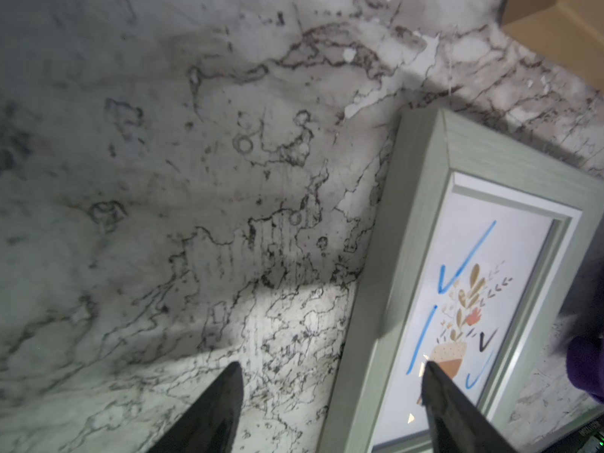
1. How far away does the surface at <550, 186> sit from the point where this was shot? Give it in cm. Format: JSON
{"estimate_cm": 11.1}
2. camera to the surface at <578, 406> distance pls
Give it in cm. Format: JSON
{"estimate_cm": 27.4}
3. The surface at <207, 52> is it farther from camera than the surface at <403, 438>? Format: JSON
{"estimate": false}
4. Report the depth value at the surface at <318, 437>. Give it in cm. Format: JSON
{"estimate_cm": 14.5}
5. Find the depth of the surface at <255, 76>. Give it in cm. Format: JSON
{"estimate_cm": 8.3}
